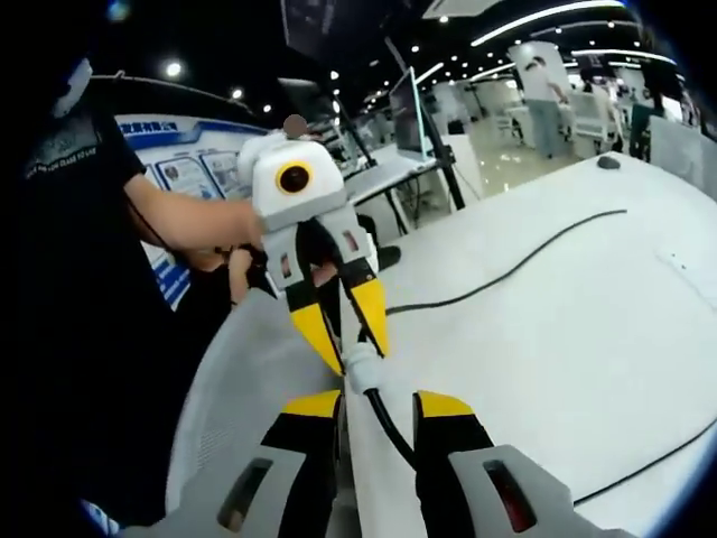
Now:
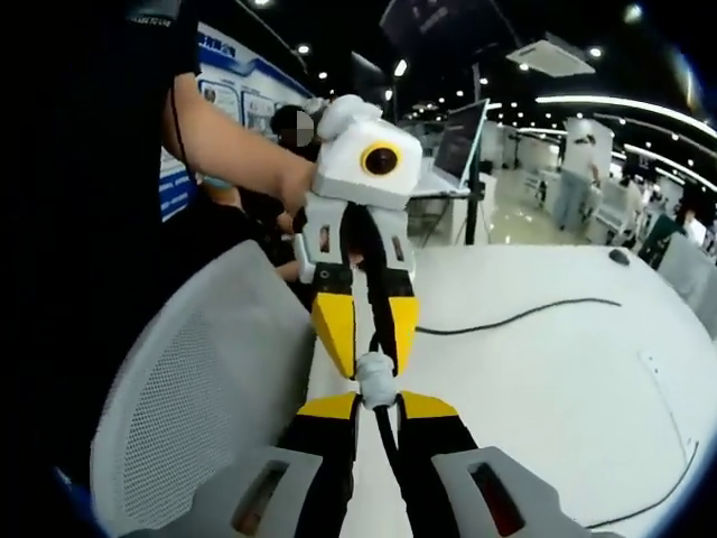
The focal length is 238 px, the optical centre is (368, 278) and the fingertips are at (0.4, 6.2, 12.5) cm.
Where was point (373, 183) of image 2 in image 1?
[303, 198]
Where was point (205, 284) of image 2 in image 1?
[227, 341]
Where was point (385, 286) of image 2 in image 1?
[348, 280]
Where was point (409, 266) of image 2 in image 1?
[366, 252]
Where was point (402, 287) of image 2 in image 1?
[363, 274]
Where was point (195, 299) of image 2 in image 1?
[222, 359]
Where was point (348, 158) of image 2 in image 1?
[268, 191]
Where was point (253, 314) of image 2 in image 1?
[285, 347]
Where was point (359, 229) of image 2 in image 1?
[310, 242]
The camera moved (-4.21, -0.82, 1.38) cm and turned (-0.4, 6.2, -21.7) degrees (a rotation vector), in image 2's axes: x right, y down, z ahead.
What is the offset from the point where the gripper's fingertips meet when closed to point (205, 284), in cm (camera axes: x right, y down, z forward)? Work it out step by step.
Match in image 1: (227, 341)
Lens distortion: noticeable, but triangulation still works here
Without the rotation = (227, 341) rotated by (0.4, -6.2, 21.7) degrees = (176, 278)
Disparity in x = 176 - 205 = -29 px
Pixels from centre = 176 - 368 = -192 px
Depth = (focal length * move right - pixels from centre * move ahead) / disparity = (238 * (-4.21) - (-192) * 1.38) / (-29) = (-1001.98 - (-264.96)) / (-29) = -737.02 / (-29) = 25.4 cm
Right of the camera ~ -21.1 cm
Down from the camera ~ 0.7 cm
Offset = (right, down, depth) - fingertips = (-21.1, 0.7, 25.4) - (0.4, 6.2, 12.5) = (-21.5, -5.5, 12.9) cm
If I closed now, would that point be between the fingertips? no
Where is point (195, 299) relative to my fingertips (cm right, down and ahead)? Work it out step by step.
Match in image 1: (222, 359)
Lens distortion: noticeable, but triangulation still works here
Without the rotation = (222, 359) rotated by (0.4, -6.2, 21.7) degrees = (163, 294)
Disparity in x = 163 - 195 = -32 px
Pixels from centre = 163 - 368 = -205 px
Depth = (focal length * move right - pixels from centre * move ahead) / disparity = (238 * (-4.21) - (-205) * 1.38) / (-32) = (-1001.98 - (-282.9)) / (-32) = -719.08 / (-32) = 22.5 cm
Right of the camera ~ -20.4 cm
Down from the camera ~ 2.5 cm
Offset = (right, down, depth) - fingertips = (-20.4, 2.5, 22.5) - (0.4, 6.2, 12.5) = (-20.8, -3.7, 10.0) cm
If I closed now, would that point be between the fingertips? no
